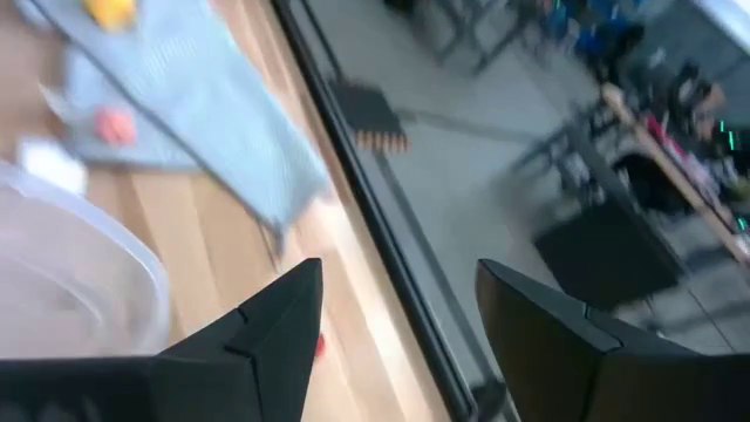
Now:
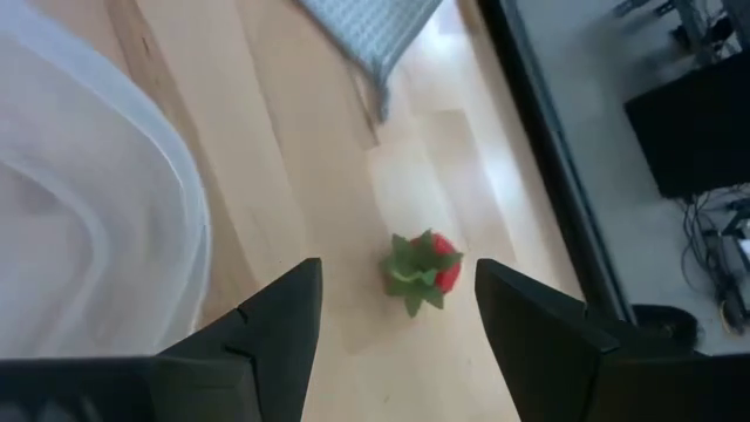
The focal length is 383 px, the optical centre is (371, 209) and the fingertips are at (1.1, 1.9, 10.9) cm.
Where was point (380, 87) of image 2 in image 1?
[279, 237]
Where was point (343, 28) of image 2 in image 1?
[256, 201]
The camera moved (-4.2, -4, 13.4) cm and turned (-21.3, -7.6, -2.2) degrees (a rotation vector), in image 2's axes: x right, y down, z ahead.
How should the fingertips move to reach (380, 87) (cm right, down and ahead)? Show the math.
Same point in image 1: (279, 237)
Lens distortion: small
Corrected for the turn = (279, 237) rotated by (21.3, 7.6, 2.2) degrees = (331, 89)
Parallax in x = 331 - 380 = -49 px
Pixels from centre = 331 - 371 = -40 px
Depth = (focal length × move right - pixels from centre × move ahead) / parallax = (383 × (-4.2) - (-40) × 13.4) / (-49) = (-1608.6 - (-536)) / (-49) = -1072.6 / (-49) = 21.9 cm
Right of the camera = (x - centre x) × depth / focal length = (380 - 371) × 21.9 / 383 = 0.5 cm
Down from the camera = (y - centre y) × depth / focal length = (87 - 209) × 21.9 / 383 = -7.0 cm
From the fingertips = (right, down, depth) - fingertips = (0.5, -7.0, 21.9) - (1.1, 1.9, 10.9) = (-0.6, -8.9, 11.0) cm
If I closed now, would that point be between the fingertips? no
